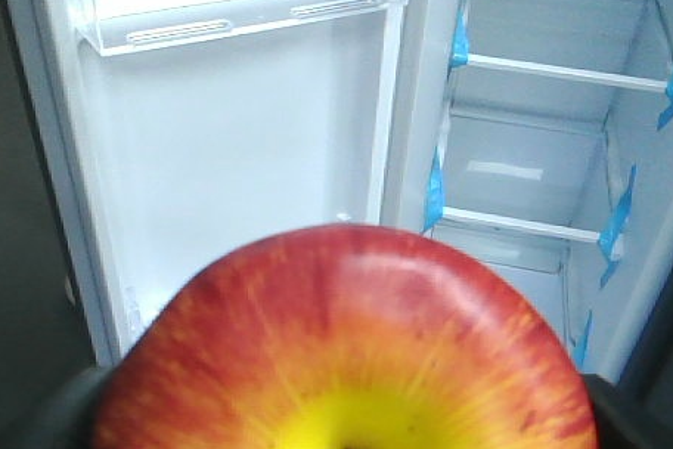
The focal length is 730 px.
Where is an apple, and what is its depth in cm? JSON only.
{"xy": [346, 430], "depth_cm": 9.4}
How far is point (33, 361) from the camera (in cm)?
168.0
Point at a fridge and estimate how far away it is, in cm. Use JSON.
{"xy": [520, 87], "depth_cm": 134.9}
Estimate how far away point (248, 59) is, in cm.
68.0
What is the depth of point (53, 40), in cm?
55.5
